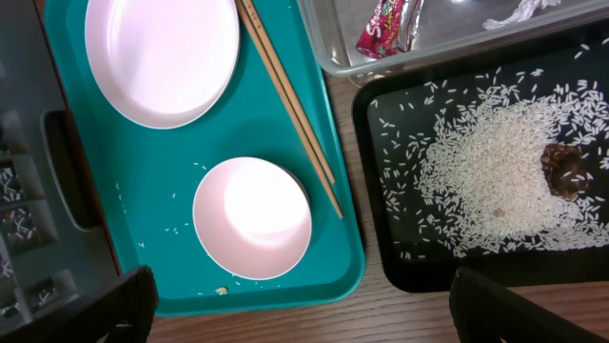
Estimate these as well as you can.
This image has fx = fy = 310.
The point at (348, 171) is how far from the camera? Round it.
Roughly 30 cm
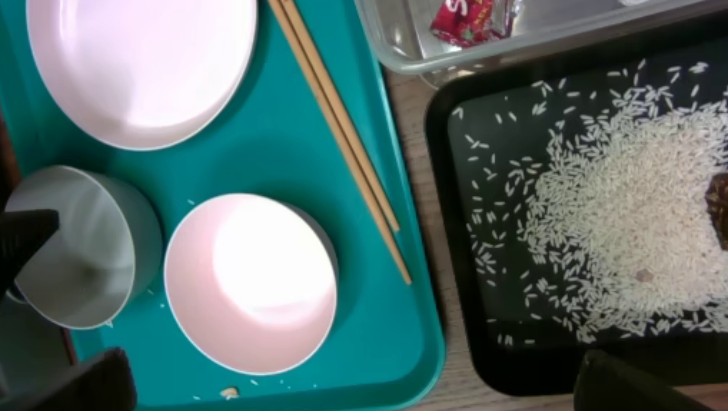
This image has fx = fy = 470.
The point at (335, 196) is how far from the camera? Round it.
Roughly 32 cm
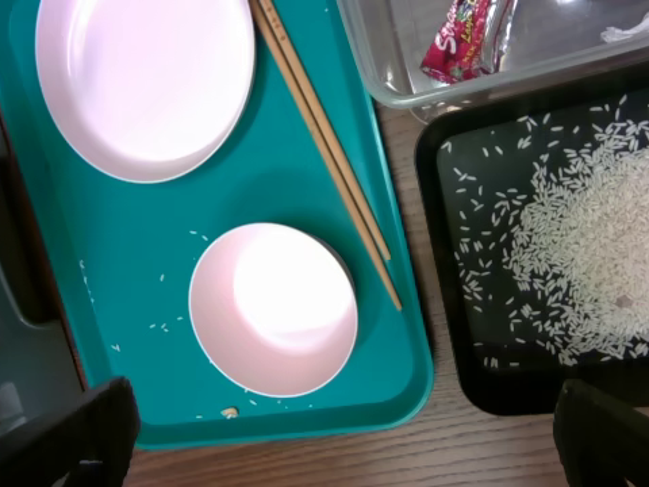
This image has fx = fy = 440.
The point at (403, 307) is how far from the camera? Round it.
Roughly 31 cm
